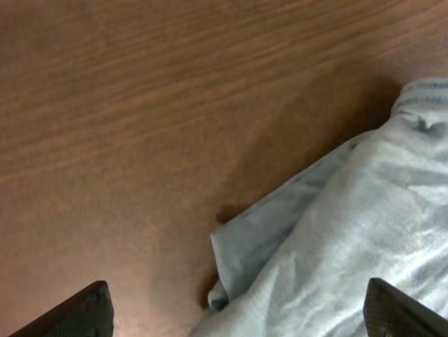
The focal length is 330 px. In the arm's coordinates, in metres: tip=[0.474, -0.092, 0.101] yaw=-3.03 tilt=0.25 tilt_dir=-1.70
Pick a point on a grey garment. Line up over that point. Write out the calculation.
Grey garment: pixel (422, 210)
Spot straight below the gripper: (229, 197)
Offset right in the picture ≈ 0.097 m
Offset up in the picture ≈ 0.004 m
Picture right, in the arm's axes = (cos(yaw), sin(yaw)) = (cos(-3.03), sin(-3.03)) = (-0.994, -0.111)
Picture up, in the arm's axes = (-sin(yaw), cos(yaw)) = (0.111, -0.994)
Move = offset right · picture right + offset up · picture up = 0.097 · (-0.994, -0.111) + 0.004 · (0.111, -0.994) = (-0.096, -0.015) m
Goal = tip + move = (0.474, -0.092) + (-0.096, -0.015) = (0.378, -0.107) m
Length of the move = √((-0.096)² + (-0.015)²) = 0.097 m
Already lined up (within 0.02 m)? 0.097 ≥ 0.02, so no
